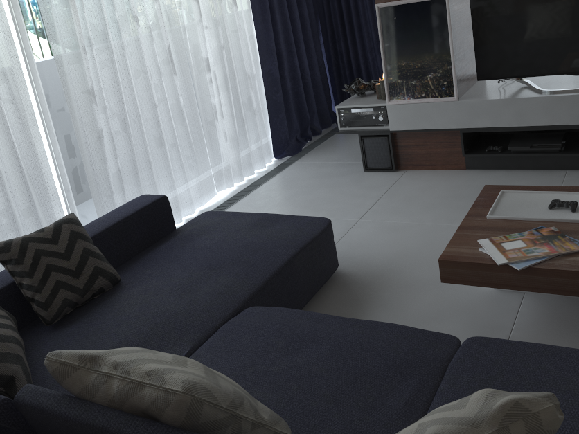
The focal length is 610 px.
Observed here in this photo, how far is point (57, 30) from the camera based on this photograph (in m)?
3.32

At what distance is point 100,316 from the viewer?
245cm

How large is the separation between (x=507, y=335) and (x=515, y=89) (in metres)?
2.15

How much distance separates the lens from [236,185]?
190 inches

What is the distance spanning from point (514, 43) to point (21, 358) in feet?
11.1

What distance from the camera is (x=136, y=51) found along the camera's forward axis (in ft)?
12.4

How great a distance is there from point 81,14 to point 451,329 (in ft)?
8.55

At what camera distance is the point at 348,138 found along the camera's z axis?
5534 mm

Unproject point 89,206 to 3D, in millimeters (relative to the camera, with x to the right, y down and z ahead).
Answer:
(-1257, -65, 3838)

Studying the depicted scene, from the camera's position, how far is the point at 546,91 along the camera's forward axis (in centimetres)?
382

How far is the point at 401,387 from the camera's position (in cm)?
181

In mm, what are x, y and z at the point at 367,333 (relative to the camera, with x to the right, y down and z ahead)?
(257, 381, 2089)

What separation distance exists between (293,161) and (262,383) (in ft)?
11.1

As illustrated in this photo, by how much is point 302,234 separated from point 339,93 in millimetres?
3391

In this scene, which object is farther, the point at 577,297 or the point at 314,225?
the point at 314,225

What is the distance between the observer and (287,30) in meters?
5.27

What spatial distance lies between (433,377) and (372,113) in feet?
9.40

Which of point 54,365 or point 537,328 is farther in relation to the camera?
point 537,328

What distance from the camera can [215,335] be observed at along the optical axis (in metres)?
2.25

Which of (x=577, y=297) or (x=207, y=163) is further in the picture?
(x=207, y=163)

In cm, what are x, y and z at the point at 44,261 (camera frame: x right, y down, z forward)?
(-99, 18, 249)

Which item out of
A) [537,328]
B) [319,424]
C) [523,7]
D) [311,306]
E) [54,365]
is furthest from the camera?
[523,7]

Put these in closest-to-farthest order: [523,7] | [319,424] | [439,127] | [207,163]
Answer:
[319,424], [523,7], [439,127], [207,163]
